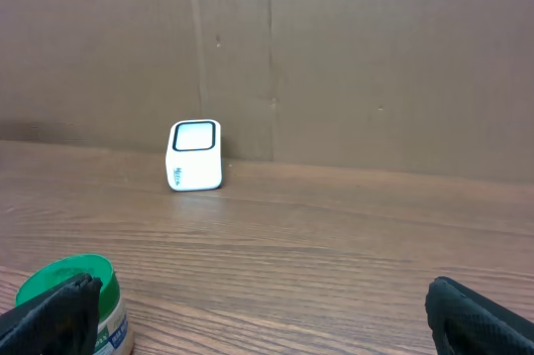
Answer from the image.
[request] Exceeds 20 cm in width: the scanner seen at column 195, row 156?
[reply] no
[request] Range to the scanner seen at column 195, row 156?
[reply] 53.3 cm
